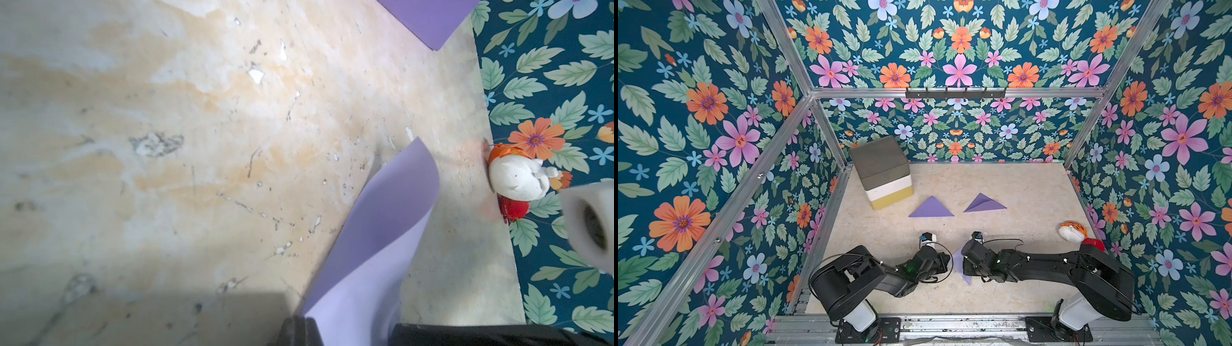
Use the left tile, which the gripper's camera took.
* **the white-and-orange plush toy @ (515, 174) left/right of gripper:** right
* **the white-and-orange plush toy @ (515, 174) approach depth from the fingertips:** 11 in
